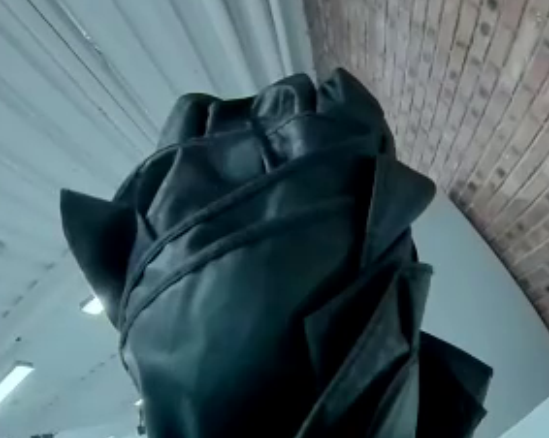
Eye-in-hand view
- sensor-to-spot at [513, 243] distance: 0.91 m
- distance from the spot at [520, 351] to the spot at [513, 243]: 0.40 m
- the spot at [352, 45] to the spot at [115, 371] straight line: 4.56 m
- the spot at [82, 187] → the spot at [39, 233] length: 0.50 m
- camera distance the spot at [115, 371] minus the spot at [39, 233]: 1.67 m
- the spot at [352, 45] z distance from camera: 1.28 m
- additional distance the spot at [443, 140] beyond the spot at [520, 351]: 0.32 m
